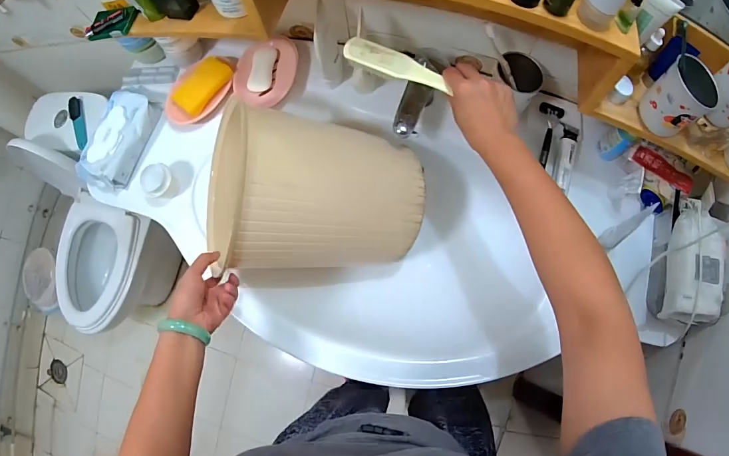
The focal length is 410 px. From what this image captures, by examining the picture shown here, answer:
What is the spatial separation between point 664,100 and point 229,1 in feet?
1.907

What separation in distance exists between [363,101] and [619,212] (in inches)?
19.55

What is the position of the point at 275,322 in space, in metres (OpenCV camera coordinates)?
(-0.142, 0.151, 0.630)

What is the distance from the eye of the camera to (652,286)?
1.899 feet

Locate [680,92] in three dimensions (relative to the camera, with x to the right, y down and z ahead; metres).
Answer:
(0.383, -0.169, 0.360)

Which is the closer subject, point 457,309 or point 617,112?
point 617,112

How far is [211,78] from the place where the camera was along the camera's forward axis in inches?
25.29

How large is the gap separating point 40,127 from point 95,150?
0.491 metres

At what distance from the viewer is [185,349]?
417mm

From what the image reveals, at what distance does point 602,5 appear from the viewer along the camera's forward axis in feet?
1.025

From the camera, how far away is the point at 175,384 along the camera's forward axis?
39.1 centimetres

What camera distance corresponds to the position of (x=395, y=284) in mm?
718

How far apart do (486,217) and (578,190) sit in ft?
0.605

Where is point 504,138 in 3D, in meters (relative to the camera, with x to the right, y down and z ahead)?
(0.162, -0.104, 0.443)

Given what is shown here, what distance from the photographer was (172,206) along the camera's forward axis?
0.664 meters

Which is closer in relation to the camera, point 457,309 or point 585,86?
point 585,86

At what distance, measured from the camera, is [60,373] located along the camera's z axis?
1.491m

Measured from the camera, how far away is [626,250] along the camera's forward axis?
1.965ft

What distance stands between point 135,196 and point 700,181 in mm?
1044

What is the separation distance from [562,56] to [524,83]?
0.359 ft
